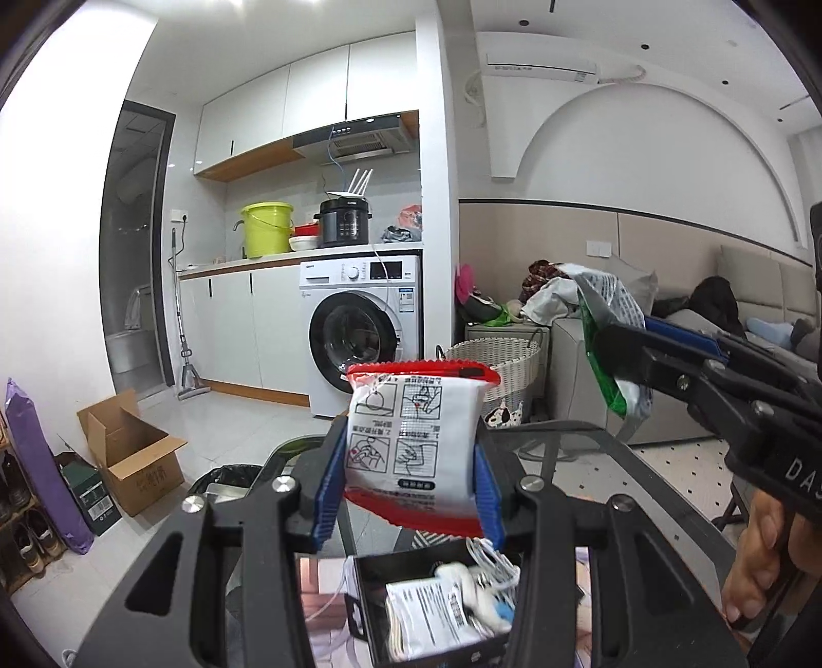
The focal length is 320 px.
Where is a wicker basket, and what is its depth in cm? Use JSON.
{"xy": [518, 365], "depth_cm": 115.3}
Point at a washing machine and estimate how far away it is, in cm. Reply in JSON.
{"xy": [360, 304], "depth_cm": 135.2}
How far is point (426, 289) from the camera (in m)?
1.384
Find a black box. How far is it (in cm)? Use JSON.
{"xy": [375, 571], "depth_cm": 23.6}
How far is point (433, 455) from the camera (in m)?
0.098
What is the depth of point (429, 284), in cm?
137.7
